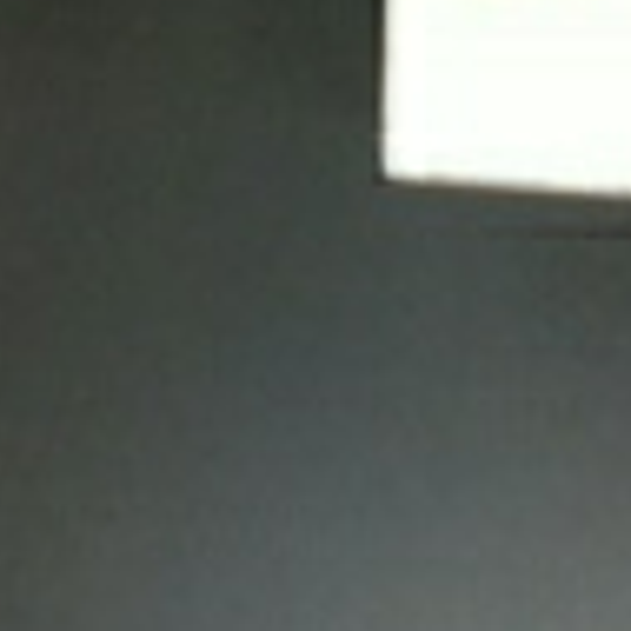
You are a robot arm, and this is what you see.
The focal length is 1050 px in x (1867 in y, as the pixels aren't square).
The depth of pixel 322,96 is 123 millimetres.
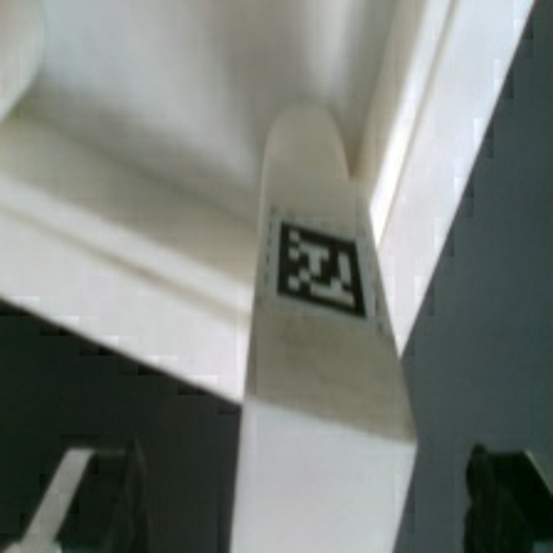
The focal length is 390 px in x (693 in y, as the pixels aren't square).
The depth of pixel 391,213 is 132 millimetres.
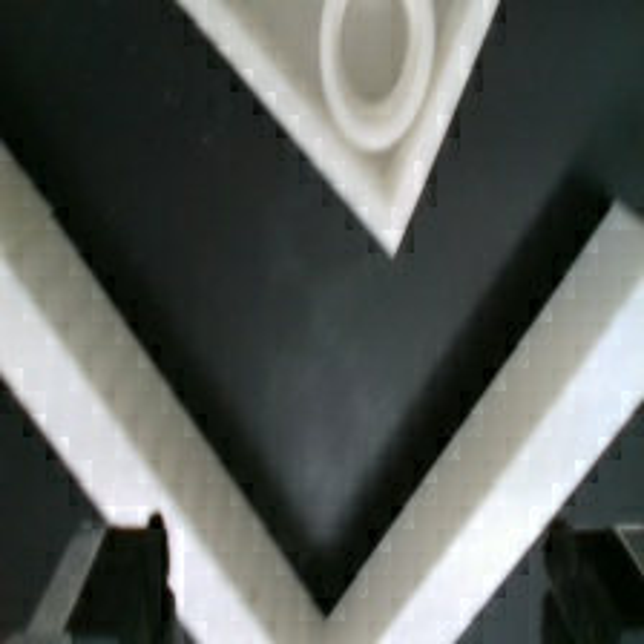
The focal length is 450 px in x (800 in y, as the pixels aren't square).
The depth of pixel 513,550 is 162 millimetres.
